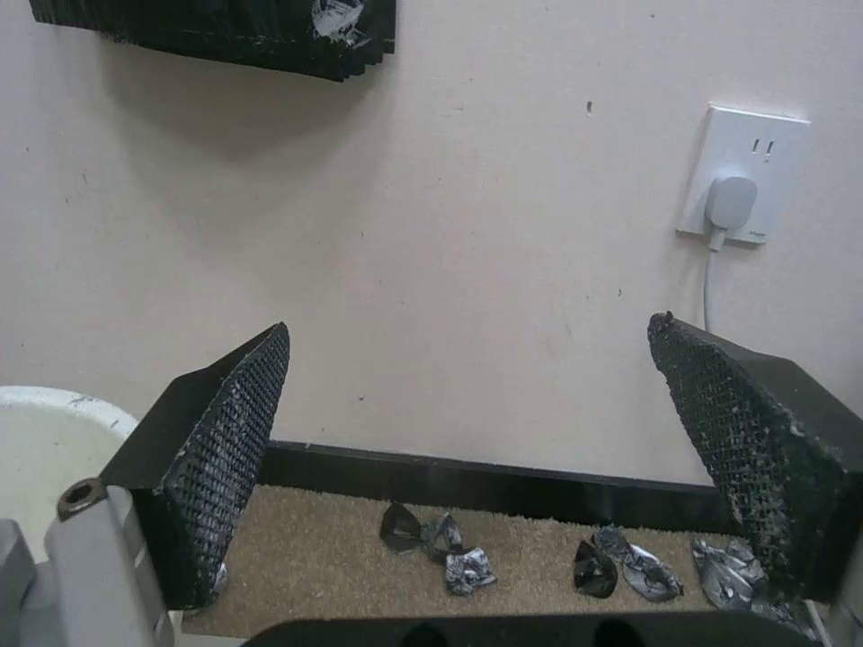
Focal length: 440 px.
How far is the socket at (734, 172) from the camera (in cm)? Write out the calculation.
True size: about 9.3 cm
Edge pixels: (696, 163), (789, 187)
Apparent size = sqrt((789 - 696)^2 + (187 - 163)^2) = 96 px
Distance from the camera = focal length * true size / apparent size = 440 * 9.3 / 96 = 42.6 cm
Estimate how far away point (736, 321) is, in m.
0.469
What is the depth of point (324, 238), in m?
0.455
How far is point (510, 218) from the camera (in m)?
0.439
